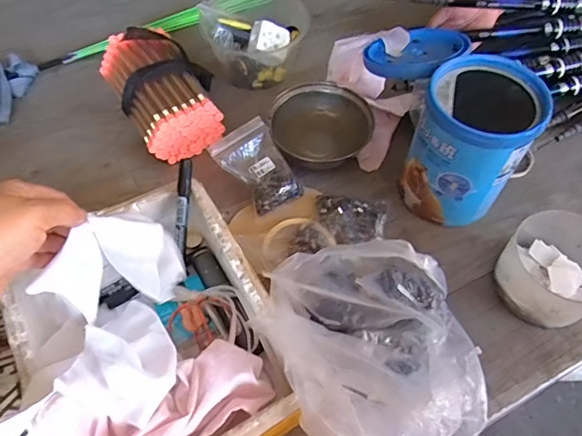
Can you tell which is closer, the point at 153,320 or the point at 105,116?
the point at 153,320

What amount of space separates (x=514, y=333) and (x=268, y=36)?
1.698 feet

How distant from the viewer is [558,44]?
0.763 meters

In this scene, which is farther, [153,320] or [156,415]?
[153,320]

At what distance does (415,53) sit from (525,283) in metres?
0.312

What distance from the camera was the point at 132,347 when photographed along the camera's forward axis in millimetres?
419

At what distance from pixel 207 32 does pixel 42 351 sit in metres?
0.497

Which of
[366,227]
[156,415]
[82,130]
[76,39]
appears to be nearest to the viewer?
[156,415]

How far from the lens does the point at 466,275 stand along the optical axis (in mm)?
598

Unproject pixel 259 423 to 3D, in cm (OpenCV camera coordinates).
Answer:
(-2.7, 17.4, 40.2)

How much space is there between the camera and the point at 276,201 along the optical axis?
24.60 inches

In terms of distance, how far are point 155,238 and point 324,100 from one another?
40.9 cm

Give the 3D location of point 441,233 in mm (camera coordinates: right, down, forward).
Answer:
(192, 20, 613)

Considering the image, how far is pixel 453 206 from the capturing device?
1.922 ft

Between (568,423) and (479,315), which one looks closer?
(479,315)

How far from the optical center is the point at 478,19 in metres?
0.756

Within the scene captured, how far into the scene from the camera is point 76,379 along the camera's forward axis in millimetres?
392

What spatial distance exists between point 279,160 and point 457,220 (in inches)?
9.48

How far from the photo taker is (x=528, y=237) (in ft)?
1.983

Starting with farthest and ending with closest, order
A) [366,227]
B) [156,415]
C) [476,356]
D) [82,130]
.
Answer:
[82,130]
[366,227]
[476,356]
[156,415]

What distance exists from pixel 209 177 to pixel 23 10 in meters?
0.556

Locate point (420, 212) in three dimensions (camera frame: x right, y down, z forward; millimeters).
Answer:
(169, -8, 626)

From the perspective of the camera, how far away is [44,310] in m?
0.515
